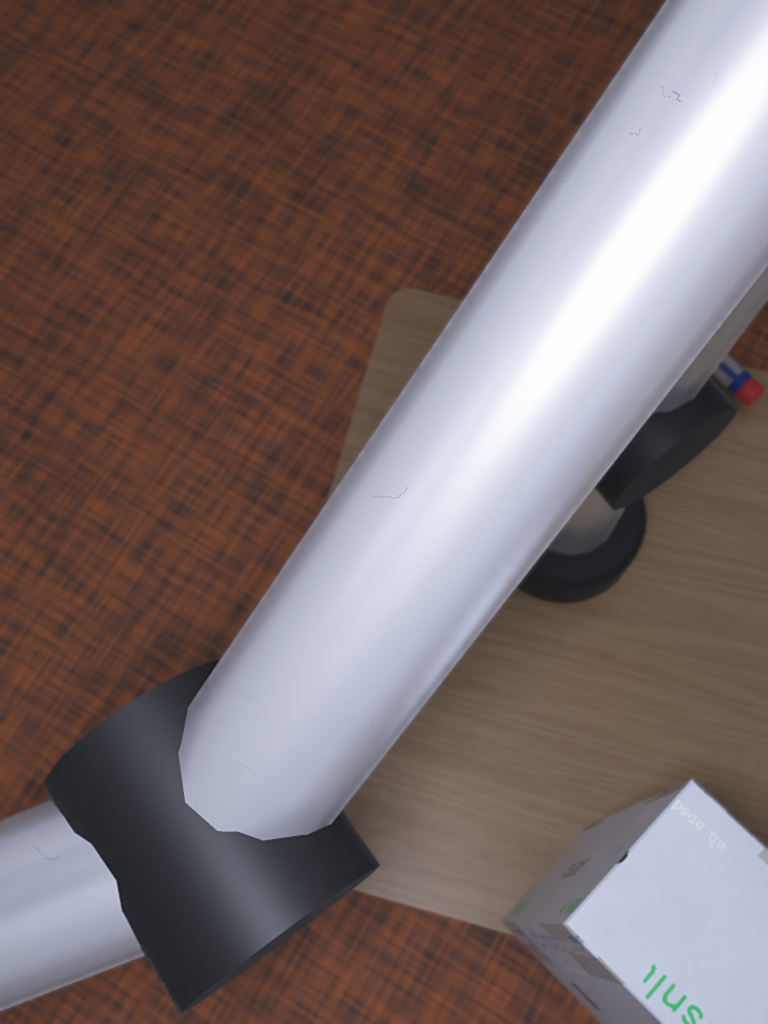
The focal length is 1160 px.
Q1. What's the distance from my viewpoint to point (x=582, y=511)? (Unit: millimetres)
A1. 508 mm.

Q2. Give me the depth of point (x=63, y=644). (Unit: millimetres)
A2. 591 mm.

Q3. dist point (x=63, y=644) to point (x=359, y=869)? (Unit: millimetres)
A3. 350 mm.

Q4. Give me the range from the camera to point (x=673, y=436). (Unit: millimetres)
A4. 412 mm.

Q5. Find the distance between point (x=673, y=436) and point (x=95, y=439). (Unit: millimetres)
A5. 338 mm.

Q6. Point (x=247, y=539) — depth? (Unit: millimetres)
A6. 609 mm.

